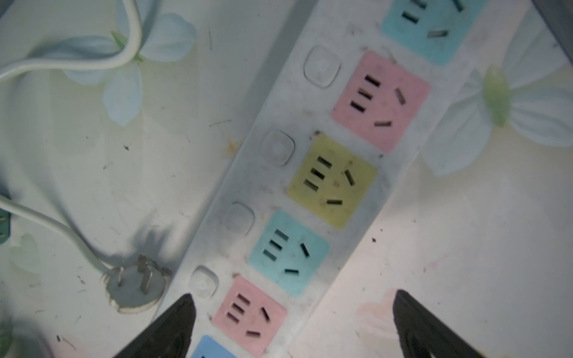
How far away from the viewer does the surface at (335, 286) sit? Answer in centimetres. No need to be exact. Approximately 14 centimetres.
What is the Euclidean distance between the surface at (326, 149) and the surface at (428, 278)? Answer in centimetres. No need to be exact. ~10 centimetres
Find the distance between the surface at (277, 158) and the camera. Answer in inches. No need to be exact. That's 4 inches.
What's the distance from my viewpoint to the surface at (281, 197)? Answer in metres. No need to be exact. 0.11 metres or so.
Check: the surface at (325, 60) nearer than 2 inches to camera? No
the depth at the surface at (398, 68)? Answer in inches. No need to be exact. The depth is 4 inches.
